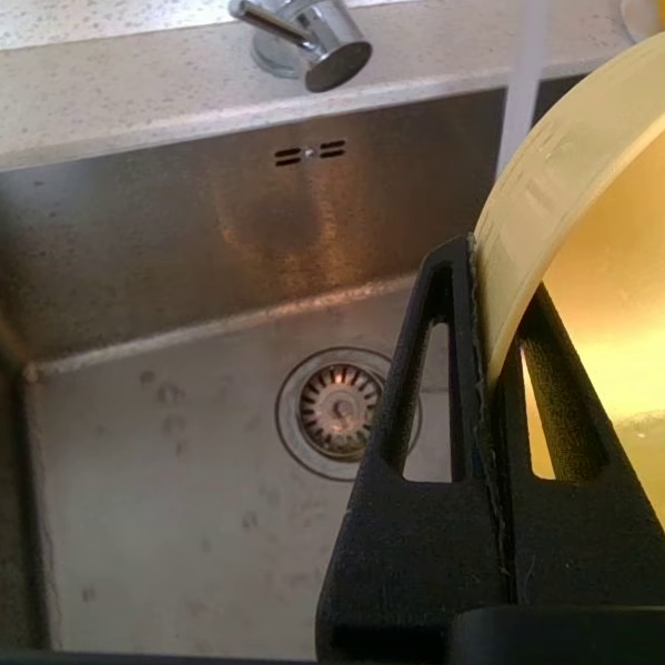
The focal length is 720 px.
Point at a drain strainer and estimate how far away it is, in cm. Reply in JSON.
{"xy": [329, 396], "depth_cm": 56.5}
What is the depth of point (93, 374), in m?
0.546
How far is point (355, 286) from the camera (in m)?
0.606
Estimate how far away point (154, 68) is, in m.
0.448
